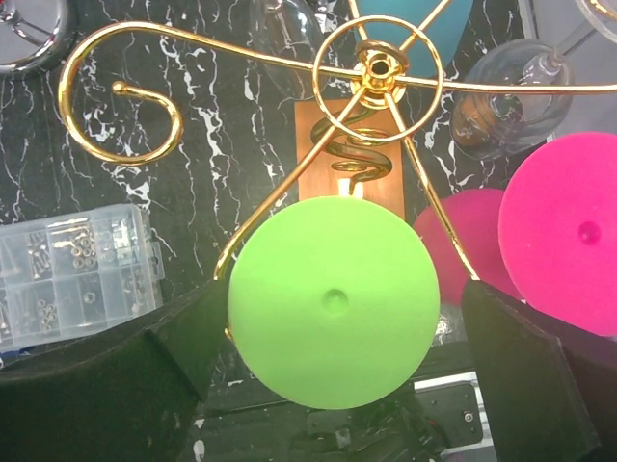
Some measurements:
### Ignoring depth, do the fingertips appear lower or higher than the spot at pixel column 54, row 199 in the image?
lower

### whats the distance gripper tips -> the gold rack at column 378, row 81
approx 9 cm

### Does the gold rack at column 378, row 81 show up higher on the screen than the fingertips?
yes

